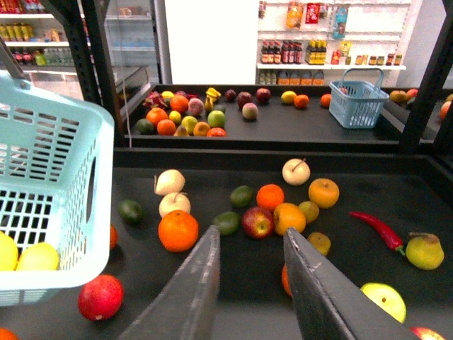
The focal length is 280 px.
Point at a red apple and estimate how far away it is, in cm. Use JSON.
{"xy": [258, 222], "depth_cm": 69.8}
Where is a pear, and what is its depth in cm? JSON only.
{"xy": [425, 251], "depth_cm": 61.5}
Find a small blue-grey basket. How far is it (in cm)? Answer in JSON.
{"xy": [359, 103], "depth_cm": 126.9}
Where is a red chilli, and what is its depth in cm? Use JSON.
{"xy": [379, 228], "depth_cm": 72.8}
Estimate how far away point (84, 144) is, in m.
0.467
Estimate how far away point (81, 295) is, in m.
0.517
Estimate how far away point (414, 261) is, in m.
0.630
